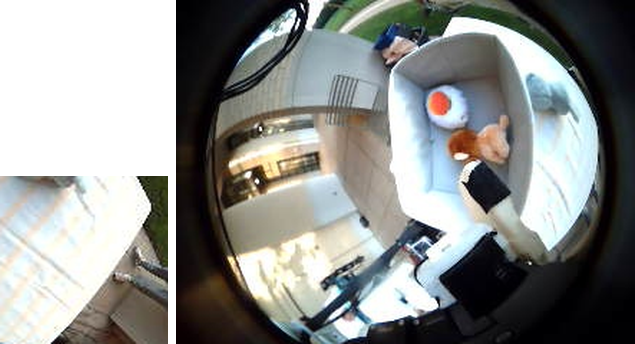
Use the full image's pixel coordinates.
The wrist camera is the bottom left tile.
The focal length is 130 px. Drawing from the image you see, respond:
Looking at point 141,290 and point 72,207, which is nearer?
point 72,207

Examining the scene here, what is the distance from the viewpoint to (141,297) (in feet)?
5.47

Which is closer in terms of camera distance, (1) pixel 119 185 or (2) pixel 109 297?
(1) pixel 119 185

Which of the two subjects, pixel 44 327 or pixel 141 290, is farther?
pixel 141 290

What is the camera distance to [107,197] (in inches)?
13.54

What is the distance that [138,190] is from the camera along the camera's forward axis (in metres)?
0.40

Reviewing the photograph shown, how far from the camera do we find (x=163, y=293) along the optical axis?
1157 mm

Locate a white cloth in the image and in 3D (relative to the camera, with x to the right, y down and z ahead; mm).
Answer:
(38,254), at (-110, -10, 296)

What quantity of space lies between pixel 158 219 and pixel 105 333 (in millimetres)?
1879

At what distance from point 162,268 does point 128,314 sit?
2.482 ft

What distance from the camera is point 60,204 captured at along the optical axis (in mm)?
282

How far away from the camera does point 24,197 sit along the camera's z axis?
0.775 feet

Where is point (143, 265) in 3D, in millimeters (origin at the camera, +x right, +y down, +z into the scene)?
(758, 80, 1584)

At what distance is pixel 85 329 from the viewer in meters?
1.65

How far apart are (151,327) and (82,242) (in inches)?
61.76

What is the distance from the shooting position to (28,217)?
0.26 meters

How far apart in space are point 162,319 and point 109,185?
63.51 inches

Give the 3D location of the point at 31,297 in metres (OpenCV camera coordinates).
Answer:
(-0.138, 0.104, 0.324)
